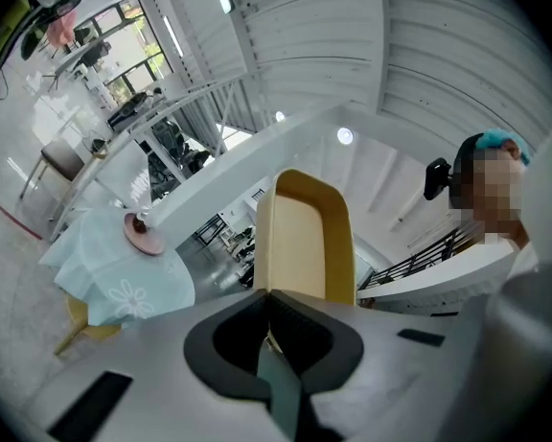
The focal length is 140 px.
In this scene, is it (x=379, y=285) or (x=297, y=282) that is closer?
(x=297, y=282)

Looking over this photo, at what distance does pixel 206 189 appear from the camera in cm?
86.8

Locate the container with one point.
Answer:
(303, 238)

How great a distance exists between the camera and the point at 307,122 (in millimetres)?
1103

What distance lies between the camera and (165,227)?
79.4cm

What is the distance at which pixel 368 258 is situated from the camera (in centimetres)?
573.1

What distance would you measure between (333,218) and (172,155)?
1800mm

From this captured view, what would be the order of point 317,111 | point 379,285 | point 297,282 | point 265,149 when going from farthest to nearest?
point 379,285, point 317,111, point 265,149, point 297,282

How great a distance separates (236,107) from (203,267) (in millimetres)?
2548

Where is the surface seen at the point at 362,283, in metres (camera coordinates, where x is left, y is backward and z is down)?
(-3.747, -5.513, 2.677)

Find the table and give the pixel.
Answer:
[122,282]

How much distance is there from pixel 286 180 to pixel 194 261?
2.697 meters

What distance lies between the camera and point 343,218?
0.587ft

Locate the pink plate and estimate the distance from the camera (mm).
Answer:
(140,237), 537 mm

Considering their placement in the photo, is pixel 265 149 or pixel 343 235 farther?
pixel 265 149

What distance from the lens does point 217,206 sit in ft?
3.291

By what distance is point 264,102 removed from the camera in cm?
100.8

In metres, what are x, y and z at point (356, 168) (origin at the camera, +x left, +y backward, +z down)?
(-3.374, -5.511, -2.200)

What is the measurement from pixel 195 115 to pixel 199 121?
0.223 feet

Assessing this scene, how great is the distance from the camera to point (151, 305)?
36.1cm
